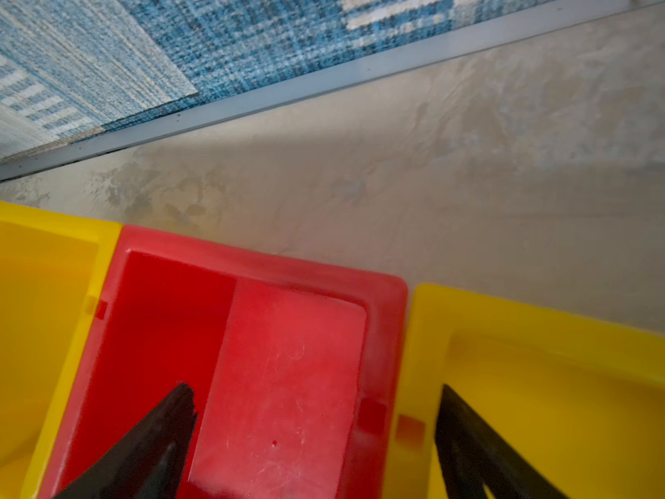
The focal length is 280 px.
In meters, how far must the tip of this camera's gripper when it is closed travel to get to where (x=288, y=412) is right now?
0.07

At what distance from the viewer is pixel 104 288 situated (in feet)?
0.36

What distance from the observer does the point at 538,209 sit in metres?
0.14

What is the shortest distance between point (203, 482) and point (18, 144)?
1.356 feet

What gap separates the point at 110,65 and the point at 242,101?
0.11 m

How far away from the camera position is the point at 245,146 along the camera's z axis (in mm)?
204

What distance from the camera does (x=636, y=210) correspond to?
0.13 meters

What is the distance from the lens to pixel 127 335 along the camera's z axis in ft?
0.38

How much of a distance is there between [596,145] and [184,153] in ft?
0.86

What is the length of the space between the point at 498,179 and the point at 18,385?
0.34 meters

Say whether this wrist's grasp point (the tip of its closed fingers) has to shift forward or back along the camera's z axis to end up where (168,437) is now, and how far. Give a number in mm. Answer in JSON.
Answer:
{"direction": "back", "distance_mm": 18}

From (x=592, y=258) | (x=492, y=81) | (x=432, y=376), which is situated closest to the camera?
(x=432, y=376)

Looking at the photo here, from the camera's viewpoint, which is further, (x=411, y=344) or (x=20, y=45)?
(x=20, y=45)

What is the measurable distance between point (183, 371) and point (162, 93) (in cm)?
23.3

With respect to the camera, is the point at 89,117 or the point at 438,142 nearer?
the point at 438,142

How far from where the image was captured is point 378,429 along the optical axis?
78mm

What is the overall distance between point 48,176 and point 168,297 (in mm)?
283

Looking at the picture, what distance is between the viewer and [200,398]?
0.17 m

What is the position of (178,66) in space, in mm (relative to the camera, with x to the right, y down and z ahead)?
(-128, -142, 222)

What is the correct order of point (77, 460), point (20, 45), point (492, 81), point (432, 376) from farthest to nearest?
point (20, 45)
point (492, 81)
point (77, 460)
point (432, 376)

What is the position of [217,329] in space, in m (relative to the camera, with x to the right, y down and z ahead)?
(-0.072, 0.046, 0.168)

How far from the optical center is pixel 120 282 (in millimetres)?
110

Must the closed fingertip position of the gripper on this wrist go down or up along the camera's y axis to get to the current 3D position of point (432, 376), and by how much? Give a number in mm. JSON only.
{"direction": "up", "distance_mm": 17}

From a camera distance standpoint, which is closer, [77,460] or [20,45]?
[77,460]

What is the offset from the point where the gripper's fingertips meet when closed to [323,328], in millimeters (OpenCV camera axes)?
(3, -7, 65)

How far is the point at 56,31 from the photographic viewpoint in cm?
19.1

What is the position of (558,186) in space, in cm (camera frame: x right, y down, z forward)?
(10.8, -2.9, 14.3)
